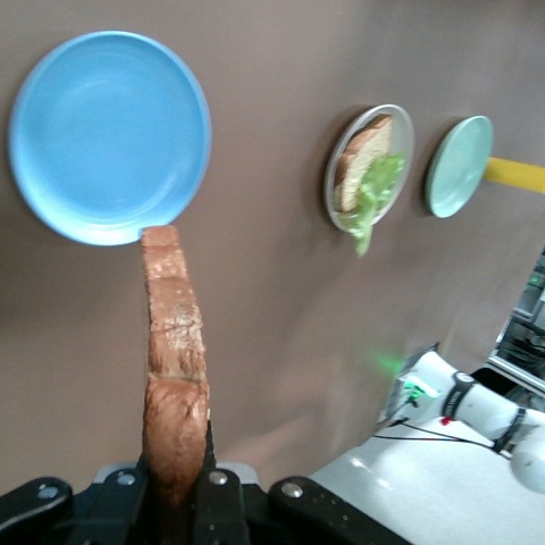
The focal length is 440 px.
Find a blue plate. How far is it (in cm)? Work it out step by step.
Position in the image: (110, 125)
Edges: (110, 32), (110, 244)
Apparent size = 244 - 32 = 212 px
Physical size ≈ 19.4 cm
Depth = focal length × physical size / apparent size = 440 × 19.4 / 212 = 40.3 cm
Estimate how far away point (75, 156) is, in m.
0.41
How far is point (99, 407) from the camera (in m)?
0.57
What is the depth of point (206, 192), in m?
0.53
